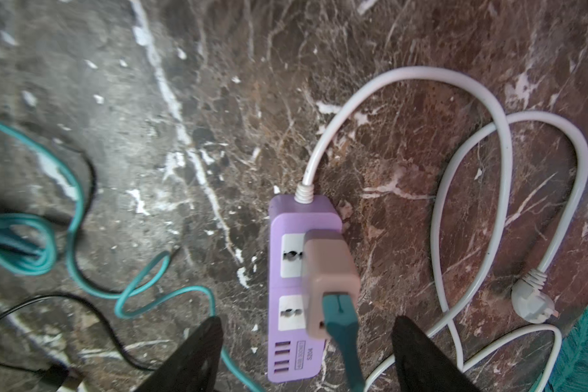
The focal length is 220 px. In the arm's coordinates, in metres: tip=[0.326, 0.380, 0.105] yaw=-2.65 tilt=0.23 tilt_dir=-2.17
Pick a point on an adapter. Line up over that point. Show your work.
Adapter: pixel (328, 271)
Where the gripper would land: (289, 248)
Error right in the picture: about 0.015 m
Error up in the picture: about 0.011 m (measured parallel to the ground, though from here the point appears below the landing spot)
Picture right, in the arm's axes = (cos(yaw), sin(yaw)) = (cos(-2.65), sin(-2.65)) = (-0.882, -0.472)
Picture up, in the arm's axes = (-sin(yaw), cos(yaw)) = (0.472, -0.882)
Move = error right * picture right + error up * picture up = 0.015 * (-0.882, -0.472) + 0.011 * (0.472, -0.882) = (-0.008, -0.017) m
Target = tip + move = (0.326, 0.380) + (-0.008, -0.017) = (0.318, 0.363) m
Length of the move = sqrt((-0.008)^2 + (-0.017)^2) = 0.019 m
Already lined up (within 0.02 m)? 0.019 < 0.02, so yes
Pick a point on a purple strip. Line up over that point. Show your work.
Purple strip: pixel (300, 219)
Where the gripper would land: (289, 248)
Error right in the picture: about 0.007 m
Error up in the picture: about 0.020 m
Picture right, in the arm's axes = (cos(yaw), sin(yaw)) = (cos(-2.65), sin(-2.65)) = (-0.882, -0.472)
Picture up, in the arm's axes = (-sin(yaw), cos(yaw)) = (0.472, -0.882)
Move = error right * picture right + error up * picture up = 0.007 * (-0.882, -0.472) + 0.020 * (0.472, -0.882) = (0.003, -0.021) m
Target = tip + move = (0.326, 0.380) + (0.003, -0.021) = (0.329, 0.359) m
Length of the move = sqrt(0.003^2 + (-0.021)^2) = 0.021 m
Already lined up (within 0.02 m)? 0.021 >= 0.02, so no
